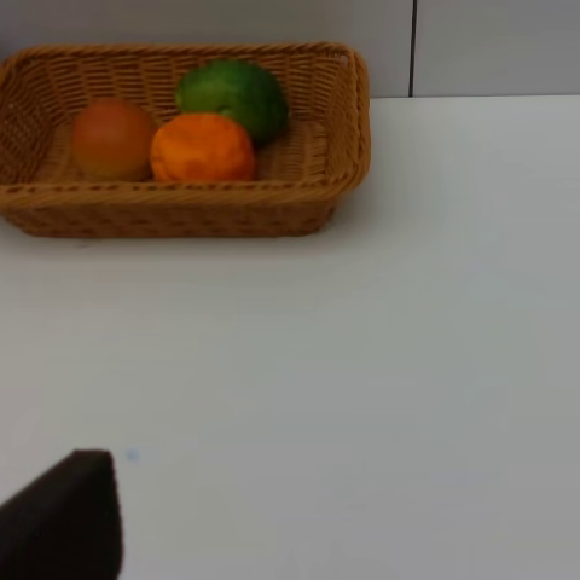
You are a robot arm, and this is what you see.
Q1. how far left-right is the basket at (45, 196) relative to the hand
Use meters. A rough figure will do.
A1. left: 0.20

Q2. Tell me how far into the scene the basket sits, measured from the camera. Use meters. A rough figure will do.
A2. 0.49

